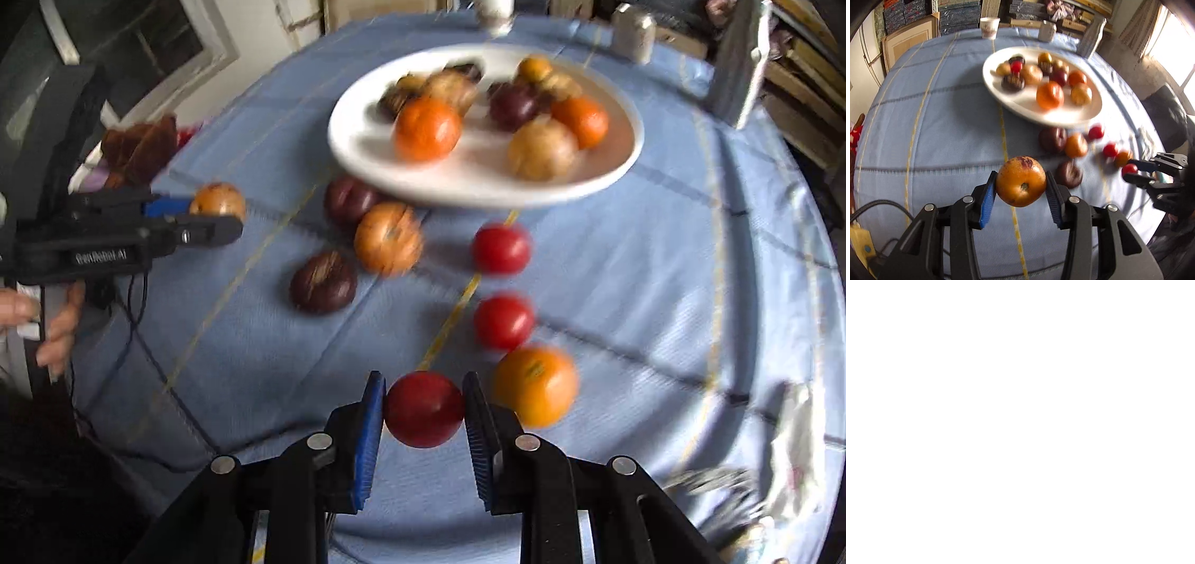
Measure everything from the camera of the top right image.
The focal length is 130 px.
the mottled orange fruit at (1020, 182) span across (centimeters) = 4.4
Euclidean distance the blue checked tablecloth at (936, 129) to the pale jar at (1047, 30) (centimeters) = 51.2
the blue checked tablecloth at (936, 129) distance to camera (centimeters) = 18.4
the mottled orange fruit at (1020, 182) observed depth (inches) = 3.9
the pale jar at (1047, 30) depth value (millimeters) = 372
